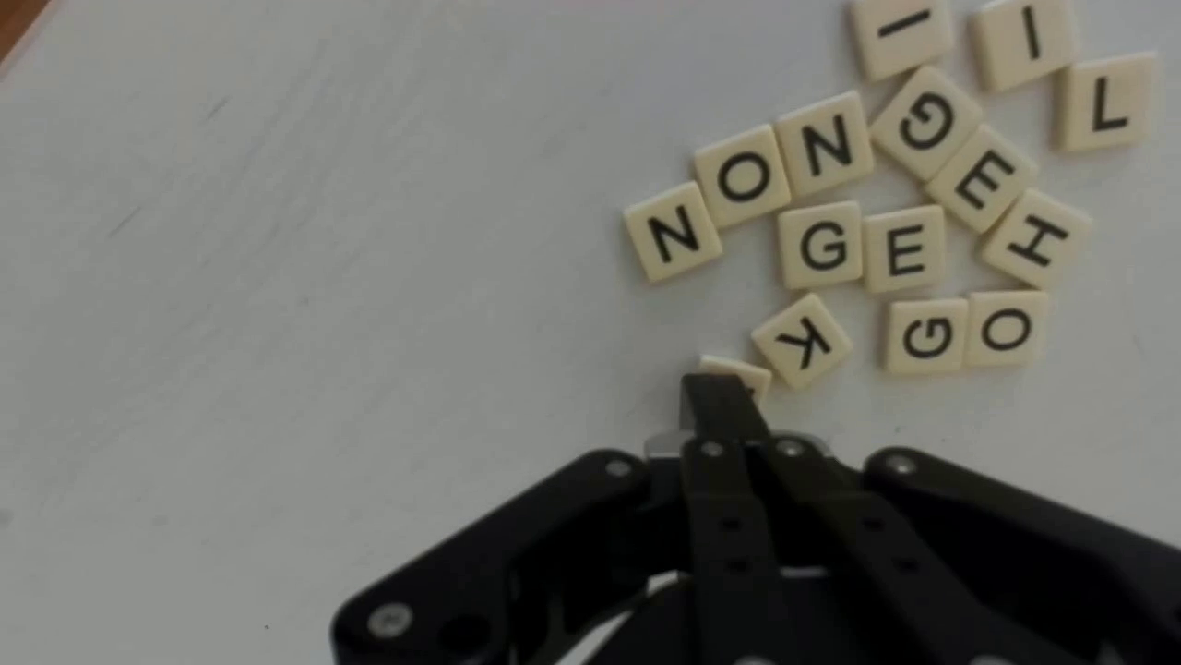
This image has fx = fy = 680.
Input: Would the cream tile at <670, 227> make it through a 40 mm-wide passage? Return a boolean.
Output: True
